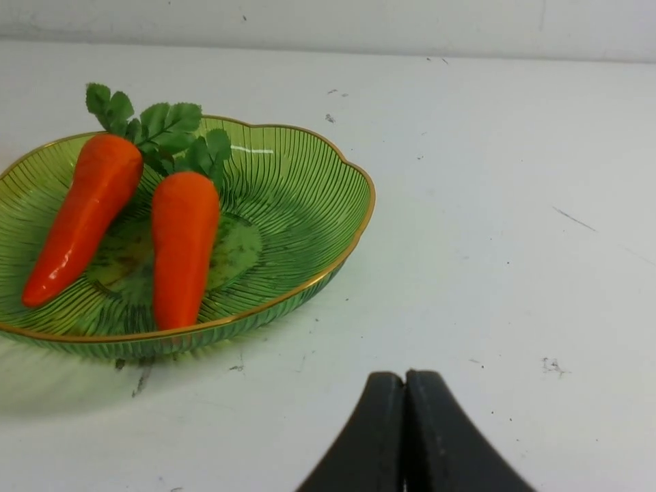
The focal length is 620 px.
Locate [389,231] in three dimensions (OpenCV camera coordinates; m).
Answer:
(0.039, -0.009, 0.392)

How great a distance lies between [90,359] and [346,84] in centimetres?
36.2

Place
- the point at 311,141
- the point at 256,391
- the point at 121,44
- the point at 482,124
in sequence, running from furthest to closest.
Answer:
the point at 121,44, the point at 482,124, the point at 311,141, the point at 256,391

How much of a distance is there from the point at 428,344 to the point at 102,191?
19.2 cm

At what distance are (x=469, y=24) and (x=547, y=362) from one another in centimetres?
44.0

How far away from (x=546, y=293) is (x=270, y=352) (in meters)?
0.159

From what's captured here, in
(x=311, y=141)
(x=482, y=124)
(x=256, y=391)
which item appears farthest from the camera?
(x=482, y=124)

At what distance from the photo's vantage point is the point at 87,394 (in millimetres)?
287

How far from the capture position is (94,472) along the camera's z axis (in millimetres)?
257

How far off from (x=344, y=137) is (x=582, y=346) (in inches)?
10.08

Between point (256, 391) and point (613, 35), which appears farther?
point (613, 35)

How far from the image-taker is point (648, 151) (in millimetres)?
484

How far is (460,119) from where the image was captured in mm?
523

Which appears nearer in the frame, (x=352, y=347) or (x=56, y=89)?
(x=352, y=347)

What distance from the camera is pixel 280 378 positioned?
0.971 ft

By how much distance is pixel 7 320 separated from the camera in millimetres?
308

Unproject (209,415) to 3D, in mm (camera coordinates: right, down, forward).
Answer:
(-52, 75, 279)

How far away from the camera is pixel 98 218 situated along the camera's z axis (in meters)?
0.344

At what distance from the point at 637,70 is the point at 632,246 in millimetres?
328

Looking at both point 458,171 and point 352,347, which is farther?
point 458,171

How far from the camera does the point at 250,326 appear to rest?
0.294 metres

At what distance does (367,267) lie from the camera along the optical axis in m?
0.363

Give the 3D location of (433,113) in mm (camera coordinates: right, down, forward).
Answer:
(91, -114, 529)
